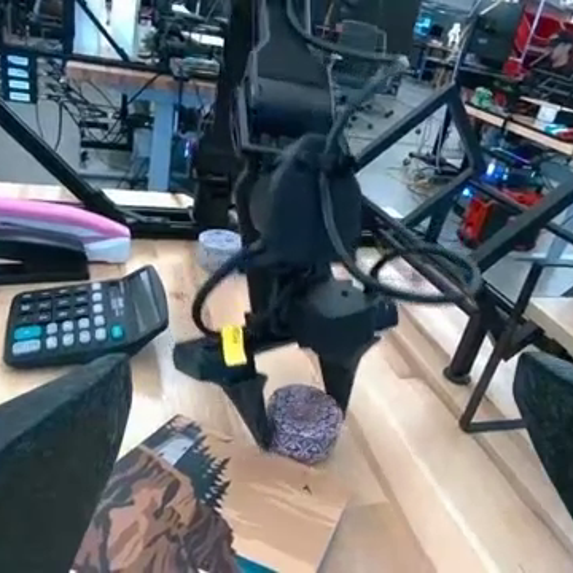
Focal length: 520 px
Operator: how far in front of the tool tip is the calculator, along the approach
Measure in m.
Robot: roughly 0.347 metres
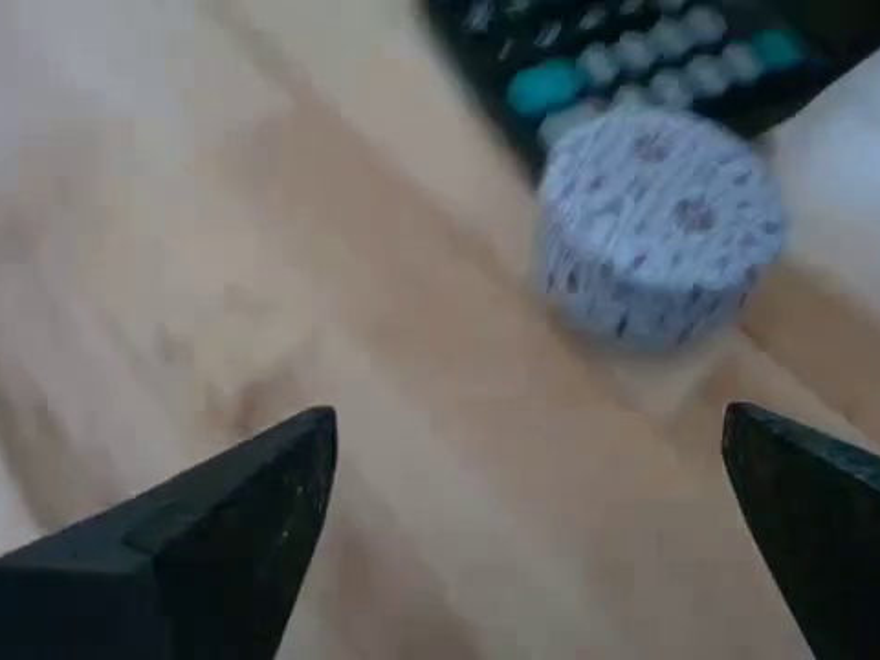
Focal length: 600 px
Operator: how far in front of the tool tip is the calculator, along the approach
Measure in m.
Robot: roughly 0.107 metres
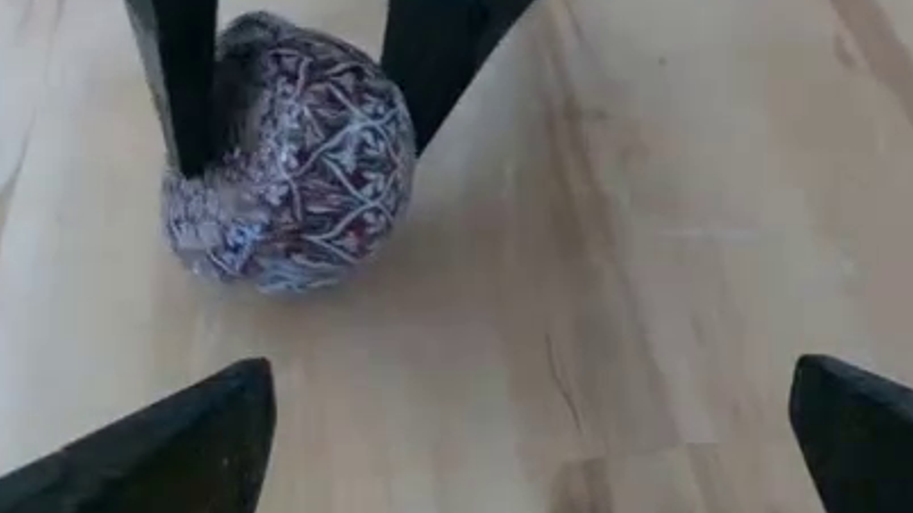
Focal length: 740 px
Operator: how far in front of the tool tip is the small glittery jar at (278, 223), along the approach
Measure in m.
Robot: roughly 0.044 metres
